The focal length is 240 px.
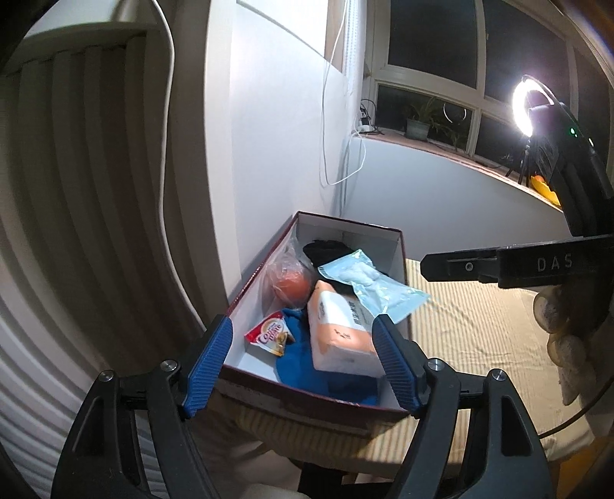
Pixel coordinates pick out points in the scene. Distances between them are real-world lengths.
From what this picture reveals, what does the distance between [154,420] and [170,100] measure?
197 millimetres

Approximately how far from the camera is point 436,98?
101.3 cm

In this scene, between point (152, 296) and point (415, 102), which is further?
point (415, 102)

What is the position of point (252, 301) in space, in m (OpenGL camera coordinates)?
(-0.065, -0.059, -0.291)

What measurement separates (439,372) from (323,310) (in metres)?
0.18

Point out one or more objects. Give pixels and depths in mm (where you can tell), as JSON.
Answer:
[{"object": "blue cloth", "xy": [303, 365], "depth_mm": 256}, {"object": "orange-and-white tissue pack", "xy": [337, 338], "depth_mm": 206}, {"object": "dark-red-rimmed box", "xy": [347, 223], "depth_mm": 398}, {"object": "coffee creamer sachet", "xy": [270, 335], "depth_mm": 284}, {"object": "ring light", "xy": [520, 104]}, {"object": "white wall", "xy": [276, 134], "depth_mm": 273}]

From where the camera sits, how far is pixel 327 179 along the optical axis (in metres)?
0.60

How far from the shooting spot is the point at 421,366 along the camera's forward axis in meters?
0.07

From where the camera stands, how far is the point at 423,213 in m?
0.75

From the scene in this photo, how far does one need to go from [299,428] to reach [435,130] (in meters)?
1.48

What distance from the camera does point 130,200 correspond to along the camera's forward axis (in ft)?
0.69

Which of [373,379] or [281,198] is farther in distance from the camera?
[281,198]

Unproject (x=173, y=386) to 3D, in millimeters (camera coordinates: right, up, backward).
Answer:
(-46, -46, -64)

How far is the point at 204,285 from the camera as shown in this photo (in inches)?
9.71

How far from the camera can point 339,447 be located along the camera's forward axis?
0.631 feet

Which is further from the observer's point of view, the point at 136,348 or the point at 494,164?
the point at 494,164

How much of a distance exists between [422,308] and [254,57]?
43.5 centimetres

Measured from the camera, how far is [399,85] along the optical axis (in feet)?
3.44
